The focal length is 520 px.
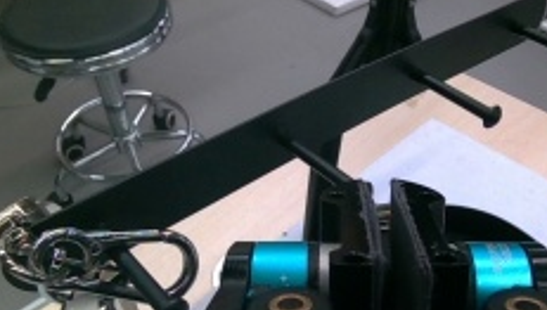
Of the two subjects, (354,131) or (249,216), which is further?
(354,131)

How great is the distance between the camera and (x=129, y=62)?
0.99 m

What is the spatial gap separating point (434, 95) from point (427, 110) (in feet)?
0.10

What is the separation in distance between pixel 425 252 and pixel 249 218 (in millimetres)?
333

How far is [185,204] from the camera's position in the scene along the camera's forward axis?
0.16 meters

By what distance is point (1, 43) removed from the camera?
3.262 feet

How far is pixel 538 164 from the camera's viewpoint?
17.69 inches

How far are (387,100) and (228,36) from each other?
66.04 inches

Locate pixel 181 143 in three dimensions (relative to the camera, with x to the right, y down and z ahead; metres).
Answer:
(-0.228, -0.027, 1.332)

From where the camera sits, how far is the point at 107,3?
106.8 centimetres

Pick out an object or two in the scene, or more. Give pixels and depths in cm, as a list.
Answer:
- silver metal carabiner clip (86, 256): 13.6 cm
- rack bar (323, 114): 18.5 cm

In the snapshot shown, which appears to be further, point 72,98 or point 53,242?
point 72,98

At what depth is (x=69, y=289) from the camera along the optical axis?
137 mm

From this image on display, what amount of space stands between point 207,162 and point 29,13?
1014 millimetres

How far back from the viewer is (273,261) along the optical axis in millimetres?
87

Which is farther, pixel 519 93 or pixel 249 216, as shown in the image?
pixel 519 93

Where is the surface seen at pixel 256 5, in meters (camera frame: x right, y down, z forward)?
(-0.055, -0.551, 1.987)

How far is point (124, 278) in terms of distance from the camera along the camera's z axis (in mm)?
139
